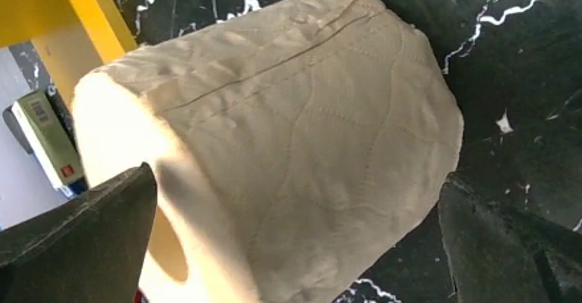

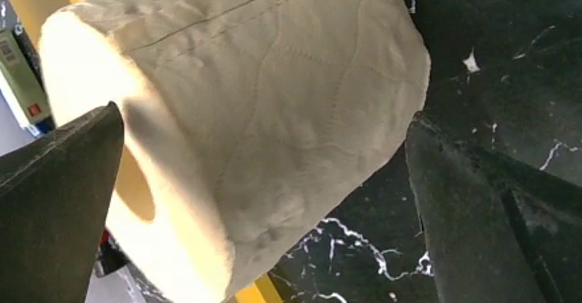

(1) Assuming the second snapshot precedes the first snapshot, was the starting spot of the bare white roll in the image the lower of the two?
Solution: No.
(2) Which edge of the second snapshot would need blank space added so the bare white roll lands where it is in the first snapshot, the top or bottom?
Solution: Top.
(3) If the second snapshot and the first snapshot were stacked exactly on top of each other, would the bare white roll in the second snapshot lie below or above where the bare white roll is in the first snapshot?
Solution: Above.
